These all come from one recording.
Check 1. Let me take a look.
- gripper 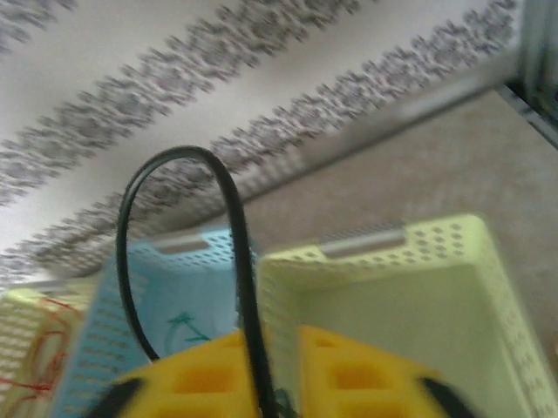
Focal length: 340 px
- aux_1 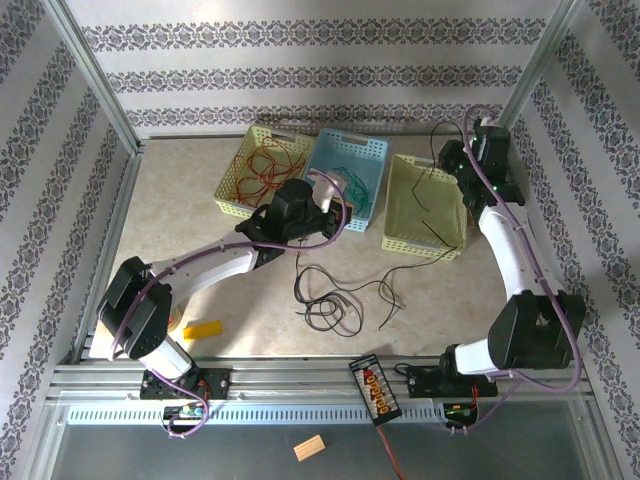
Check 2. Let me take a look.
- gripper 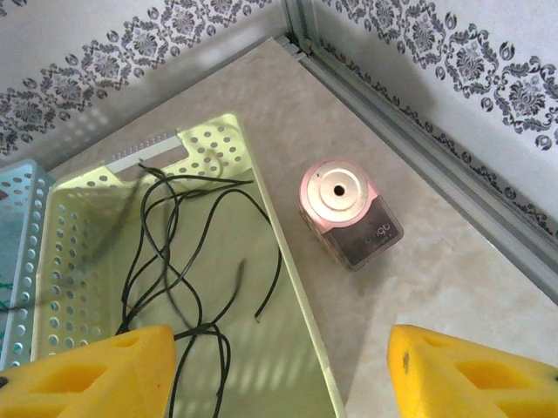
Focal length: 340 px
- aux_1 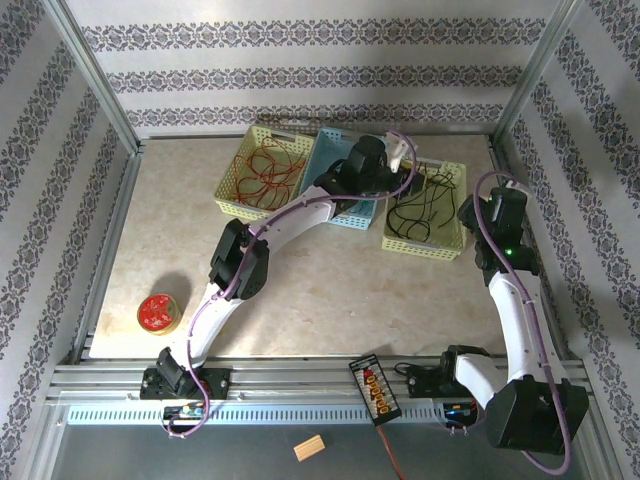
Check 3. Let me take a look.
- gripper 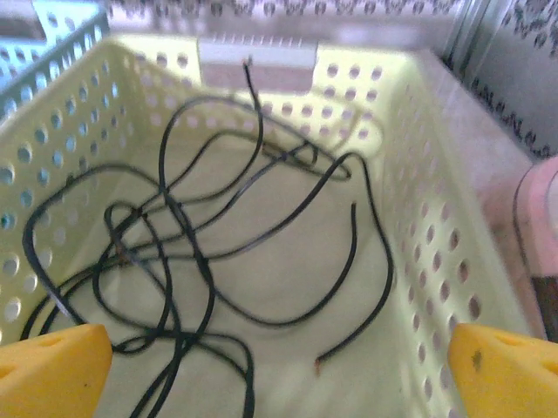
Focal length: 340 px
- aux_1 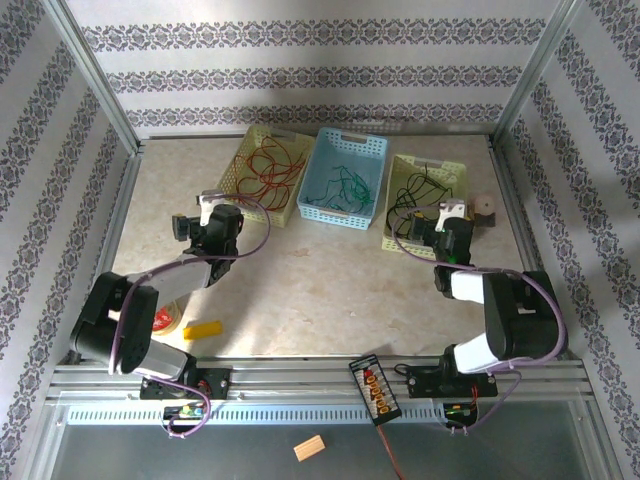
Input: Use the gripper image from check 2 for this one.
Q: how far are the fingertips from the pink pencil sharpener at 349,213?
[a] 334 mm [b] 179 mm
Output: b
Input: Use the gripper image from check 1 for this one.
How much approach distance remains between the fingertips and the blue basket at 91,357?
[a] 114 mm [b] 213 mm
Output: b
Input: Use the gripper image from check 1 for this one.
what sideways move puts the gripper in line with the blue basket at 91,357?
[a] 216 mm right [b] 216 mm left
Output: b
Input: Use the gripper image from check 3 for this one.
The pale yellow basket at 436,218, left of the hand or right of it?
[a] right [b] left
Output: a
